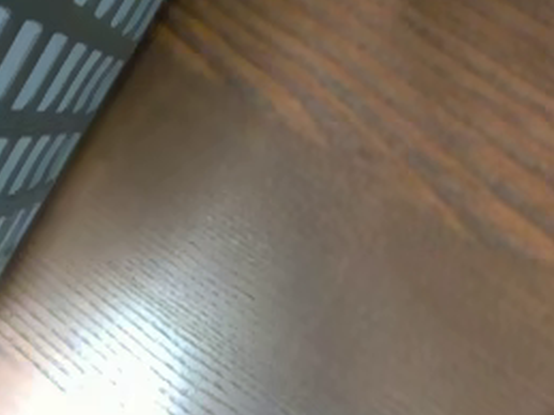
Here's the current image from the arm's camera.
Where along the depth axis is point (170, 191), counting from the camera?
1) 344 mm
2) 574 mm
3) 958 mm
1

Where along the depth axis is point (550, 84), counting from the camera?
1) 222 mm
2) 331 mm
2

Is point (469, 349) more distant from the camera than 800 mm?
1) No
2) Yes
1

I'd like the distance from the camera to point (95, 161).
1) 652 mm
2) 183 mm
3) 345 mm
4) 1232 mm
3

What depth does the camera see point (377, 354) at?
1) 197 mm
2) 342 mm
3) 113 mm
2

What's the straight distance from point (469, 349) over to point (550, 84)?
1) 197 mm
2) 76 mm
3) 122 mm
3

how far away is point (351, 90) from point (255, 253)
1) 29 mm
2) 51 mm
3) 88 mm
3

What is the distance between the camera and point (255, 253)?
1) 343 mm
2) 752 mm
1

